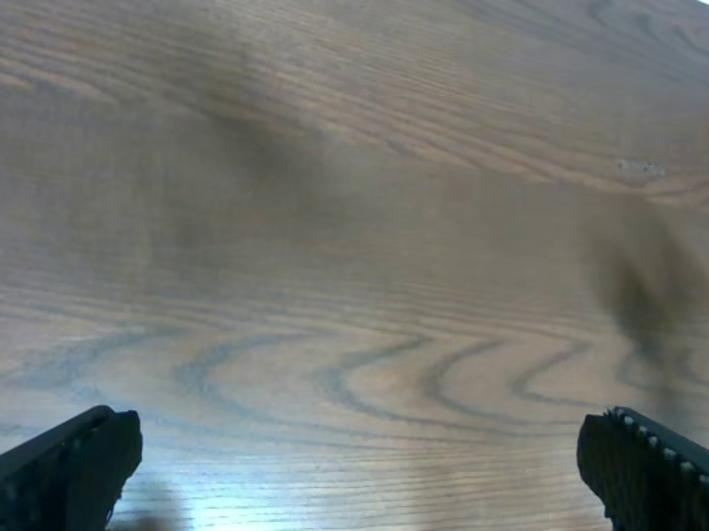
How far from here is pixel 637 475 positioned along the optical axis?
81mm

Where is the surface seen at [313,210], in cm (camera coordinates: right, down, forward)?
(-3.6, -4.9, 43.0)

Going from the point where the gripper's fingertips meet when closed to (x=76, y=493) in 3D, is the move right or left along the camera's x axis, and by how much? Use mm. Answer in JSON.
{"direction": "left", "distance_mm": 48}

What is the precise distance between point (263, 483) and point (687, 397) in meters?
0.482

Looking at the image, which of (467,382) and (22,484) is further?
(467,382)

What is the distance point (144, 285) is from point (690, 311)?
0.601 metres

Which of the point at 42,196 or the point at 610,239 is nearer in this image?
the point at 42,196

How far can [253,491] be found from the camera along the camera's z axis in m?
0.366

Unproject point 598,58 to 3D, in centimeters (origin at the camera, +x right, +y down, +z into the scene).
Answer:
(31.2, -26.5, 60.2)

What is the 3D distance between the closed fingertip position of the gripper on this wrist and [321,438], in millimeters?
316

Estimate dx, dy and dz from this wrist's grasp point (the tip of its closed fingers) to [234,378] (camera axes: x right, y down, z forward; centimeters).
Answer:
(-9.5, 5.5, 28.3)

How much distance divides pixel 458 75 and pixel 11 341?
0.473 m

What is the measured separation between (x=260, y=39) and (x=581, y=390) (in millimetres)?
470

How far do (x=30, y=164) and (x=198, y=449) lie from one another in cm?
24.8

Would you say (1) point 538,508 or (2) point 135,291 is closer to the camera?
(2) point 135,291

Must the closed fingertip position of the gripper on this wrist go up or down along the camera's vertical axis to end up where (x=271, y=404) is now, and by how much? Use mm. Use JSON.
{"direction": "down", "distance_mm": 78}

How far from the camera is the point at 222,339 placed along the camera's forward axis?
1.252 ft

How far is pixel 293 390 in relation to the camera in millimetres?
392

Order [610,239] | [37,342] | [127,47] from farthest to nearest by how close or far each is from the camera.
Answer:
[610,239]
[127,47]
[37,342]

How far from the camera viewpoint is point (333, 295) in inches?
16.51

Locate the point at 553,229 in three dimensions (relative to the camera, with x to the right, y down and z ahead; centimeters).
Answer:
(21.7, -3.9, 51.9)

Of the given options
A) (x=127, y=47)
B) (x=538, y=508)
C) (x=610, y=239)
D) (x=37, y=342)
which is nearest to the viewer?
(x=37, y=342)

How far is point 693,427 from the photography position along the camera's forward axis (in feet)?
1.742

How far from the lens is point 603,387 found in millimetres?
499

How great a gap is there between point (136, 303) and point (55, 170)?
11.8cm

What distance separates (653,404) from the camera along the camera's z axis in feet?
1.699

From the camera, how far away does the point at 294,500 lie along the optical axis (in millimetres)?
375
